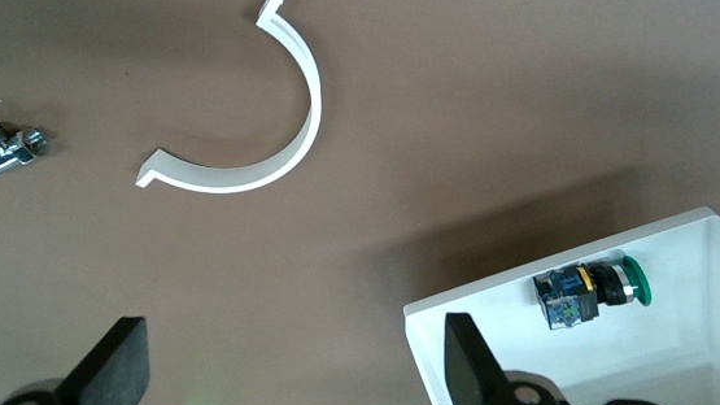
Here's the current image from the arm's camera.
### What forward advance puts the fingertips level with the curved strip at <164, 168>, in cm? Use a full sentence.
Projected onto the approach axis, the distance from the fingertips to the curved strip at <164, 168> comes to 24.2 centimetres.

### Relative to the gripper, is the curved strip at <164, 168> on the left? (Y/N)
Y

